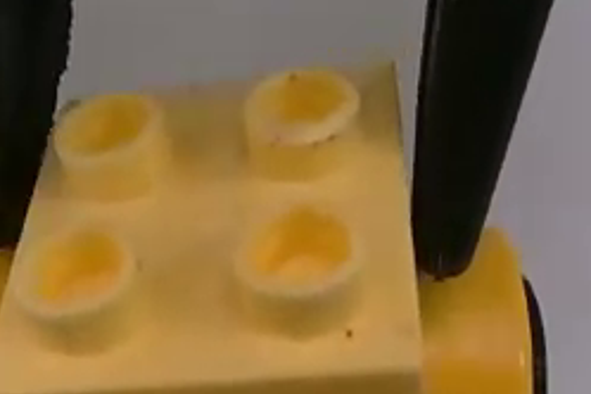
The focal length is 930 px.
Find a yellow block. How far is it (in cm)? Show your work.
Position in the image: (205, 352)
Edge pixels: (1, 307), (413, 286)
Span in the image = sqrt((413 - 1)^2 + (307 - 286)^2) = 413 px
Real span ≈ 3.2 cm
Distance = focal length * real span / span in the image = 930 * 3.2 / 413 = 7.2 cm
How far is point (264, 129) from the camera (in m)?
0.078
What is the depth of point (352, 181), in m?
0.077
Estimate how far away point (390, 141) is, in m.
0.080
